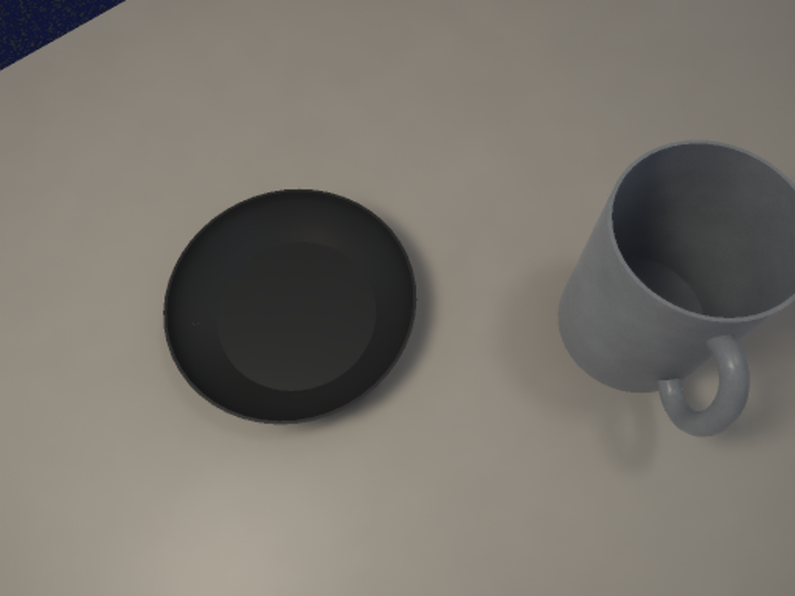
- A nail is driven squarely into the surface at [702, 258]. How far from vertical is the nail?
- 90 degrees.
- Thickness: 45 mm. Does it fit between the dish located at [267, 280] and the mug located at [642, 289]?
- Yes.
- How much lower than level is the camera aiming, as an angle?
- 68 degrees.
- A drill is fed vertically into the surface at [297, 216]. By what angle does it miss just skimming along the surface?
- 47 degrees.
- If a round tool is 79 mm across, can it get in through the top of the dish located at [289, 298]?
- Yes.
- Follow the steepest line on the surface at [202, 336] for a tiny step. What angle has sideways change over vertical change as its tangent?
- 52 degrees.
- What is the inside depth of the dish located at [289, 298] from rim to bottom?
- 19 mm.
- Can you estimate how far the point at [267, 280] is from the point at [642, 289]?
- 185 mm.
